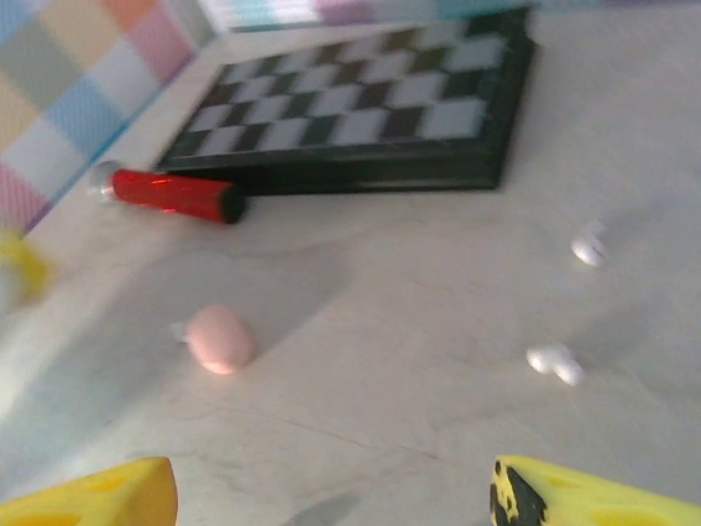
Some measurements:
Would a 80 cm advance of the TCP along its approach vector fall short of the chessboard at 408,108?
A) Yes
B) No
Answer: B
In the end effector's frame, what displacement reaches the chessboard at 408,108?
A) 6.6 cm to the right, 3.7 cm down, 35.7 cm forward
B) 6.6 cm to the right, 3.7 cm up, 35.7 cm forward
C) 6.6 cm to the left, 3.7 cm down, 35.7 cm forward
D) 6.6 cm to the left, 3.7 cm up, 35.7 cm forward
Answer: B
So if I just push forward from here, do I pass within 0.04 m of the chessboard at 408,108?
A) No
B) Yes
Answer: A
